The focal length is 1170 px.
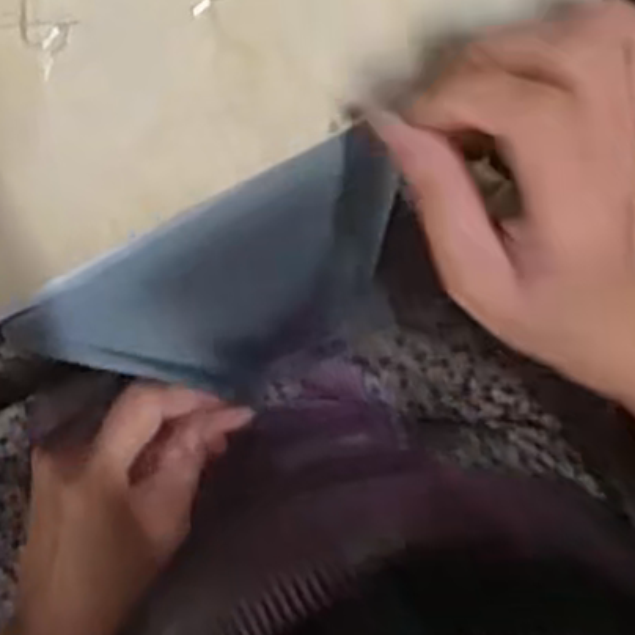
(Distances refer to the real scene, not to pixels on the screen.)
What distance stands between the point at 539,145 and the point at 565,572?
214 millimetres

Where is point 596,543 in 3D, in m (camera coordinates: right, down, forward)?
(0.108, 0.087, 0.482)

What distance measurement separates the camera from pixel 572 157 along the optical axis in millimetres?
321

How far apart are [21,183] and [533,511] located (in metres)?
0.245

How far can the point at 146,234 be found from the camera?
1.175 feet

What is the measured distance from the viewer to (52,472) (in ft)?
1.456

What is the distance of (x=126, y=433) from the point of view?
432mm

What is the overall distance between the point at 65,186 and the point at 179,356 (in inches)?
4.37

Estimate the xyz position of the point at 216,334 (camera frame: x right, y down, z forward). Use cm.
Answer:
(-3.9, 0.6, 44.4)

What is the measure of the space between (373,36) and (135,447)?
17.8cm

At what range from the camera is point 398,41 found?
1.144 feet

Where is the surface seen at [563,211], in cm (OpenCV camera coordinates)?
(6.7, -2.9, 32.7)

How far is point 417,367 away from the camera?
0.528 meters

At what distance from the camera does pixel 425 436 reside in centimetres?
52.8

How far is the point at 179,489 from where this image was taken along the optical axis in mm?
465

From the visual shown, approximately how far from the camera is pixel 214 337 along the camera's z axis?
445mm
